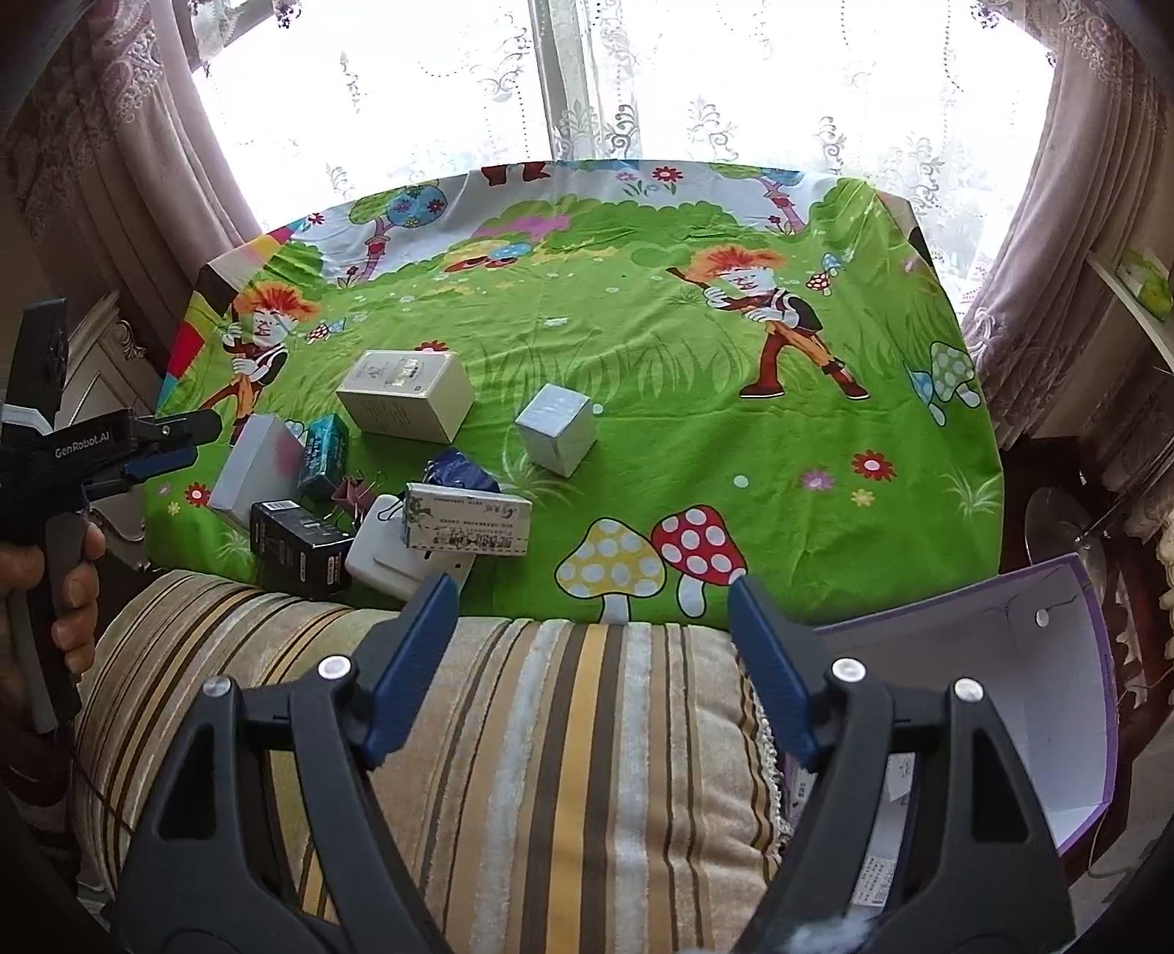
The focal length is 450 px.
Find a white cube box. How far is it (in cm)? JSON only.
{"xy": [556, 425], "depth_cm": 27.8}
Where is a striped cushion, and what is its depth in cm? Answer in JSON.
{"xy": [580, 789], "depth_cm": 13.0}
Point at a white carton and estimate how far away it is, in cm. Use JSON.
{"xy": [417, 395], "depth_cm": 30.0}
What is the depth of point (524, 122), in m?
0.60
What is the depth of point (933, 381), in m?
0.31
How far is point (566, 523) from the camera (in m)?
0.29
